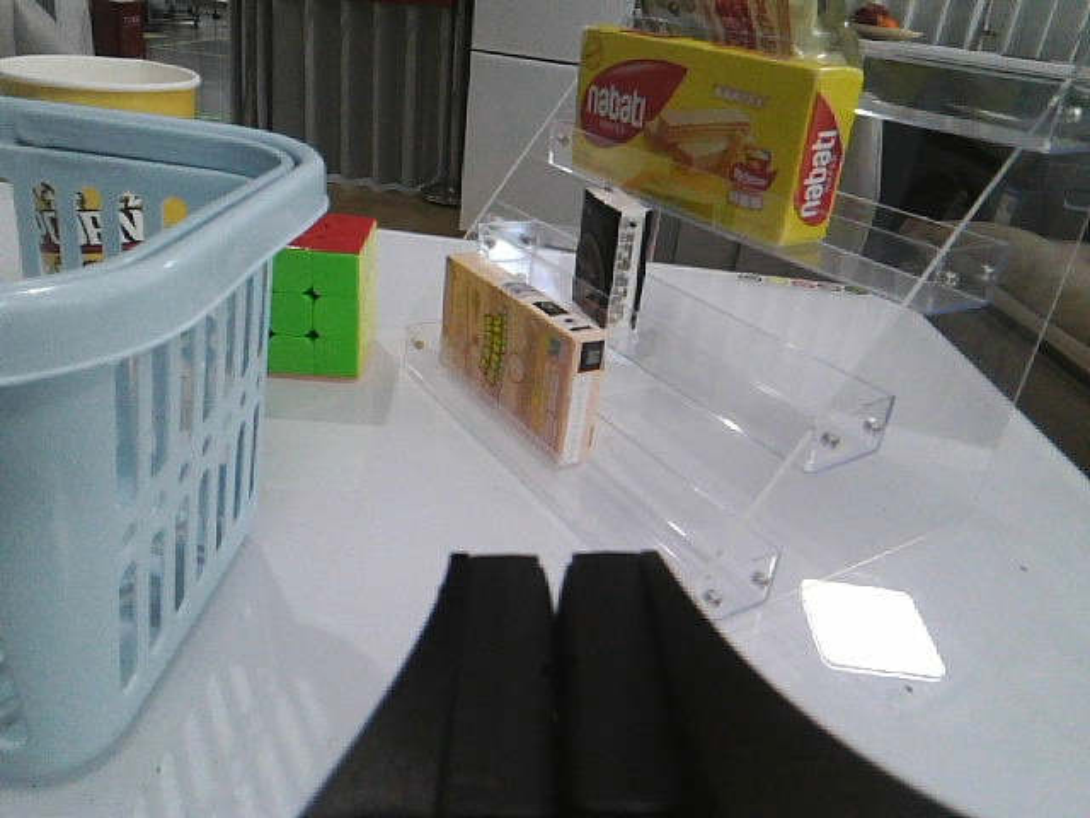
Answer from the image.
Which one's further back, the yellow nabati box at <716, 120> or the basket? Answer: yellow nabati box
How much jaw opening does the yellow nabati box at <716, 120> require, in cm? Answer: 9.2
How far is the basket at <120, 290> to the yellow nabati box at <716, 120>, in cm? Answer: 35.5
